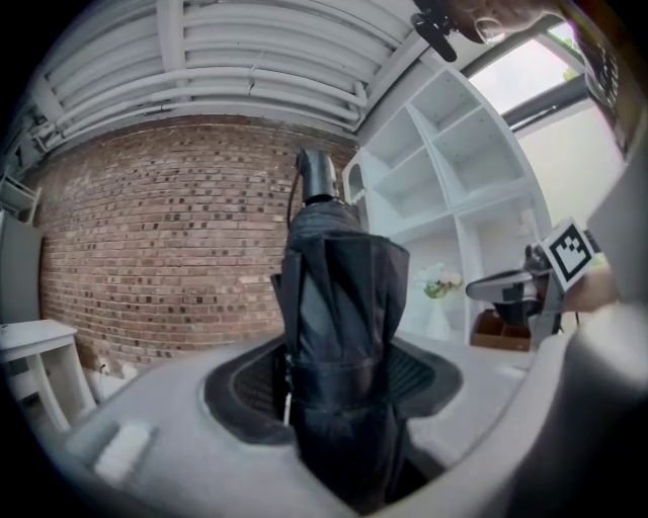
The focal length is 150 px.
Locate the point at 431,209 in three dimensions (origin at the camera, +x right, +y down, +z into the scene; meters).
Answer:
(0.574, -0.261, 0.731)

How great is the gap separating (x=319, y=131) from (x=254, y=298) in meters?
1.601

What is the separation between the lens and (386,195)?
86.7 cm

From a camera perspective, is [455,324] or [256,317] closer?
[455,324]

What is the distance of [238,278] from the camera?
85.3 cm

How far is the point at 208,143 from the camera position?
83.3 centimetres

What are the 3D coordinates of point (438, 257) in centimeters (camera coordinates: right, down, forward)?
(59.8, 0.3, 71.9)

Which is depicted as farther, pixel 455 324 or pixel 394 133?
pixel 394 133

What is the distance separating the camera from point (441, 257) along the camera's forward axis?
0.703m

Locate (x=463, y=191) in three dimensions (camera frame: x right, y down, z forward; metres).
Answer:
(0.592, -0.287, 0.508)

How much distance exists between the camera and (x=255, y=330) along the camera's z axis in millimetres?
848

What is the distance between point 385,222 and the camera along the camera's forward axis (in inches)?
32.63

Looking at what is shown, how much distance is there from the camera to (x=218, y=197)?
2.789ft

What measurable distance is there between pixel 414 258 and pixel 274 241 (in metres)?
0.897

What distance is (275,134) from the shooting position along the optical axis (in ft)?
3.511

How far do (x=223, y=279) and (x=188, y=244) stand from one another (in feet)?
1.044

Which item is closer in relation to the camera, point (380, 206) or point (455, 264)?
point (455, 264)

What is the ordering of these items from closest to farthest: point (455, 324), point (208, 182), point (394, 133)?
point (455, 324), point (394, 133), point (208, 182)

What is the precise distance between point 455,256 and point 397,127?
0.774 m

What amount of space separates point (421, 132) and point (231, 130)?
4.512ft

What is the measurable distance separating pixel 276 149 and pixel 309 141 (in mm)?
333

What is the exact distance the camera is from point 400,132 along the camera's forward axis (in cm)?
69.6

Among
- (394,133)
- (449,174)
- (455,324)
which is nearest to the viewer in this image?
(449,174)
